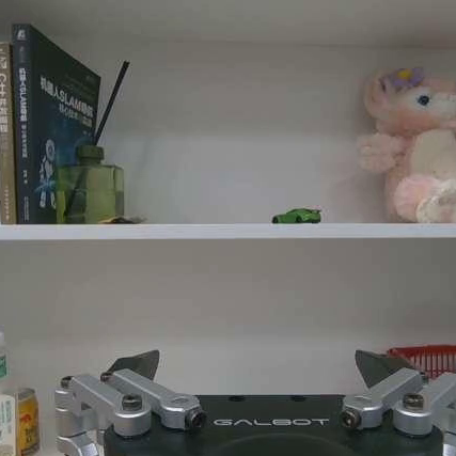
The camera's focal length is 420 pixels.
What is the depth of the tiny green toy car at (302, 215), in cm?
66.7
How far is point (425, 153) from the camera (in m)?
0.665
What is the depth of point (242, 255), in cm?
77.2
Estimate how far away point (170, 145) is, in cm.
74.8
